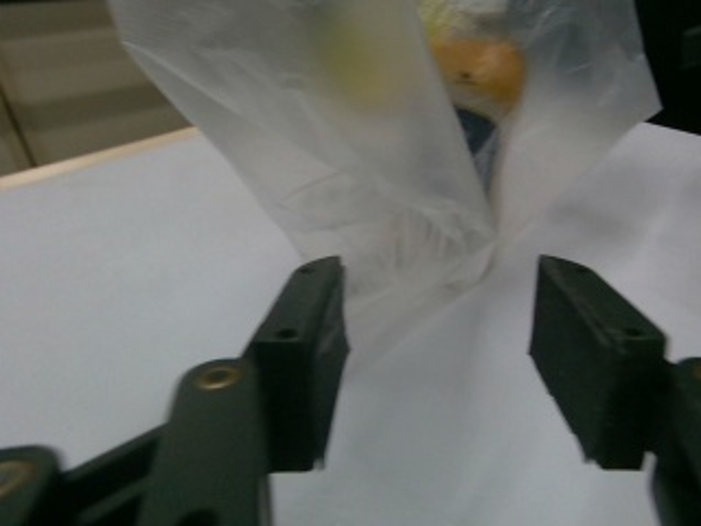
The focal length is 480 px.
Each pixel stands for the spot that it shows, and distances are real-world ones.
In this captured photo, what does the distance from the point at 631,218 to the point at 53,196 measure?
45.1 cm

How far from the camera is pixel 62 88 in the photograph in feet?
4.530

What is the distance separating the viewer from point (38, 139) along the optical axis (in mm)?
1420

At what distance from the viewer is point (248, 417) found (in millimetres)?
62

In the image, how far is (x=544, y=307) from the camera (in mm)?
92

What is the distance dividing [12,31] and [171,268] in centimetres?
134.0

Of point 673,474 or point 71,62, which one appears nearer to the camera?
point 673,474

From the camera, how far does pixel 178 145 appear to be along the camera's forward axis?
18.35 inches

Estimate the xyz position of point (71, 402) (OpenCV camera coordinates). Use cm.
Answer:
(-12.9, 6.5, 23.2)

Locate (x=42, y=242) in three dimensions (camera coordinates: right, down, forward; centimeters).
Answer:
(-20.5, -1.4, 33.7)

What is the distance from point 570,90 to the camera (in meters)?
0.267

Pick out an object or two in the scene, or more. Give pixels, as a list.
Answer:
- bag [401, 132]

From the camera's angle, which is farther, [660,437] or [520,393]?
[520,393]

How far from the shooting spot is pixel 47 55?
1.329 metres

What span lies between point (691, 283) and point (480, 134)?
18.1 centimetres

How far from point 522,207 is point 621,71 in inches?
4.21

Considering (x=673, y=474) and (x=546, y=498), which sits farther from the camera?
(x=546, y=498)

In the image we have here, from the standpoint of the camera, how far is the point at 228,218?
14.25 inches
